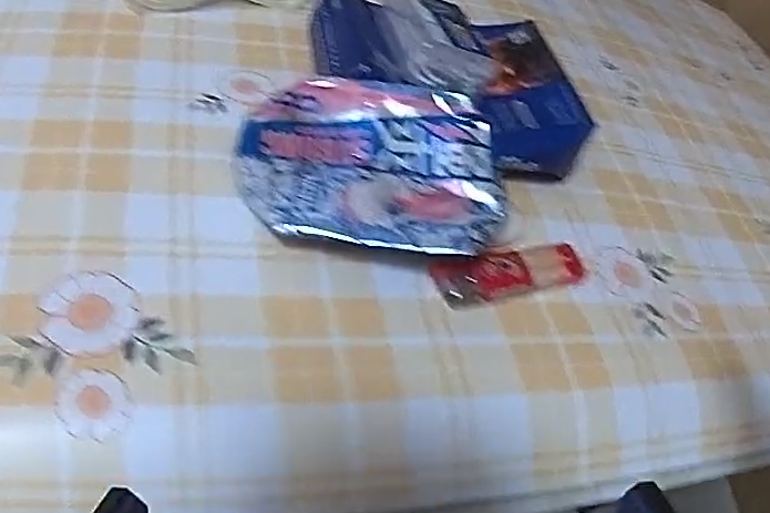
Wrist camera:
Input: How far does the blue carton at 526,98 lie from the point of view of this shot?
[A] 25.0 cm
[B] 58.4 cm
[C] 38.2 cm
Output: [C] 38.2 cm
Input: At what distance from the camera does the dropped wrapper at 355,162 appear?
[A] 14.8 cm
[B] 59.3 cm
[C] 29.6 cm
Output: [C] 29.6 cm
